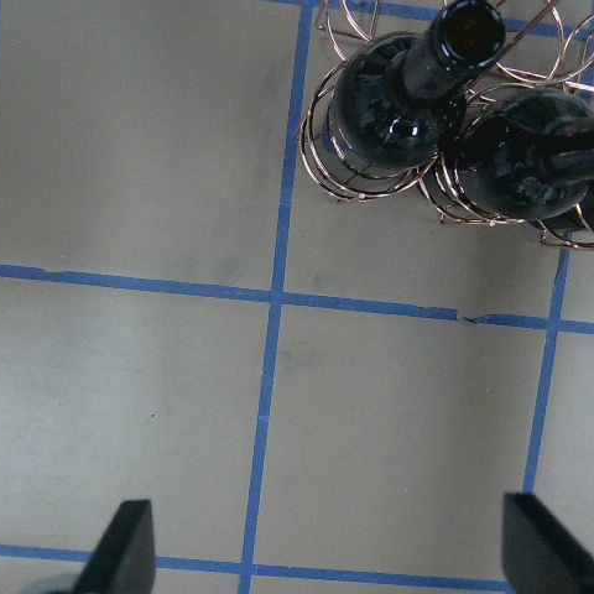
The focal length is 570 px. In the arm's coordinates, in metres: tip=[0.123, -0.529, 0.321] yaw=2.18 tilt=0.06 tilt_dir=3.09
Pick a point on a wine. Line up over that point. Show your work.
Wine: at (397, 104)
Going straight down, the gripper lands at: (282, 350)
Gap right in the picture ≈ 0.051 m
Gap up in the picture ≈ 0.147 m
Picture right, in the arm's axes = (cos(yaw), sin(yaw)) = (cos(2.18), sin(2.18)) = (-0.572, 0.820)
Picture up, in the arm's axes = (-sin(yaw), cos(yaw)) = (-0.820, -0.572)
Move = gap right × picture right + gap up × picture up = 0.051 × (-0.572, 0.820) + 0.147 × (-0.820, -0.572) = (-0.150, -0.042) m
Goal = tip + move = (0.123, -0.529) + (-0.150, -0.042) = (-0.027, -0.571) m
Distance to move = √((-0.150)² + (-0.042)²) = 0.156 m
Lined up already (within 0.02 m)? 0.156 ≥ 0.02, so no
